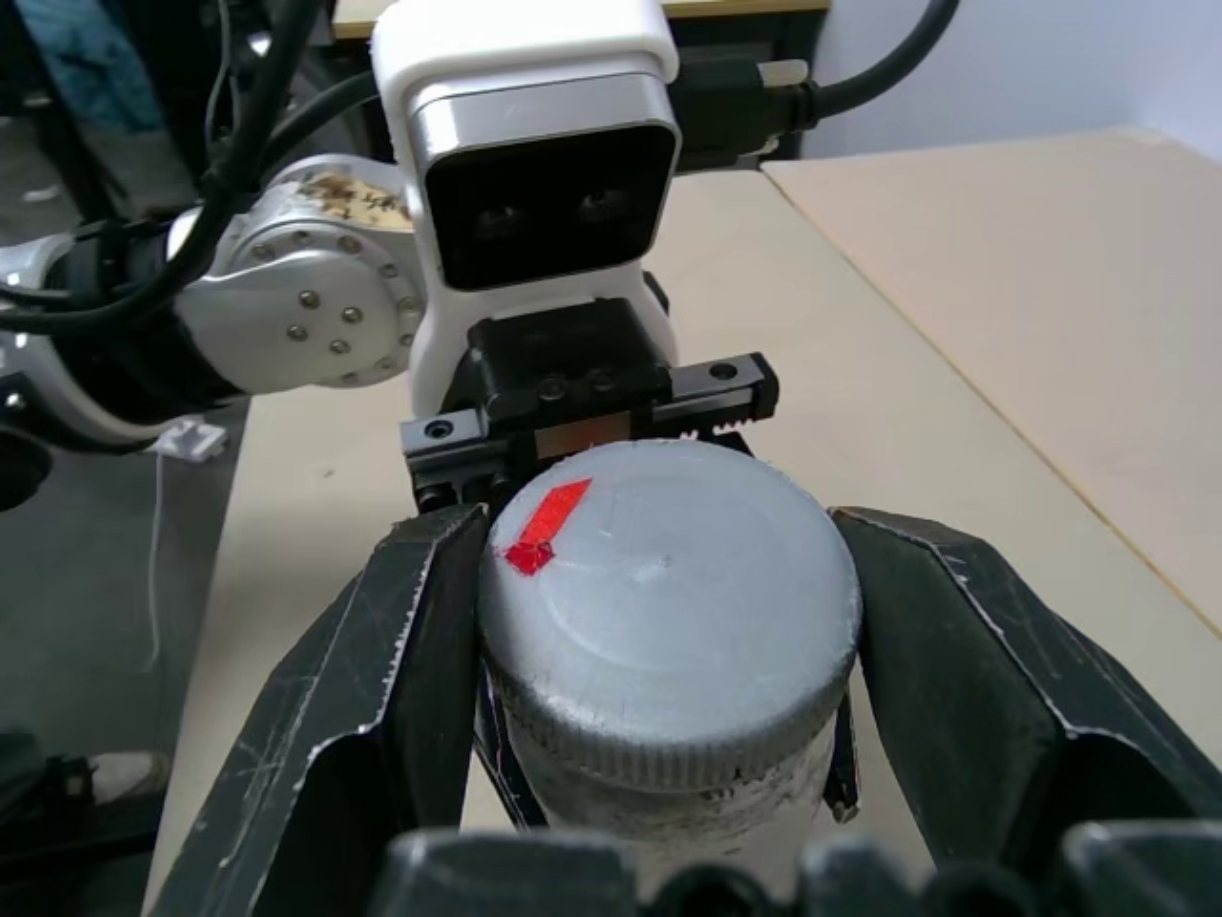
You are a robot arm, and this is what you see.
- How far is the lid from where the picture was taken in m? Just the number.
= 0.087
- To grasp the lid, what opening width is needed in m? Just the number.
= 0.044
